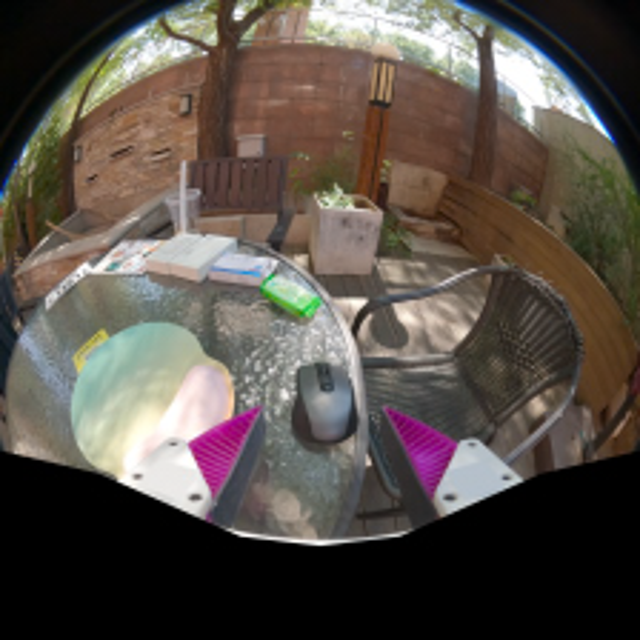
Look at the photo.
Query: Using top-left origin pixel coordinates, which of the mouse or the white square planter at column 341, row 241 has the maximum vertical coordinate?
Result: the mouse
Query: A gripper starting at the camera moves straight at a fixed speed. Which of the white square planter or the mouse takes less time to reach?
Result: the mouse
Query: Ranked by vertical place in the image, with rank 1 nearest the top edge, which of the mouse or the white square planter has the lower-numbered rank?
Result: the white square planter
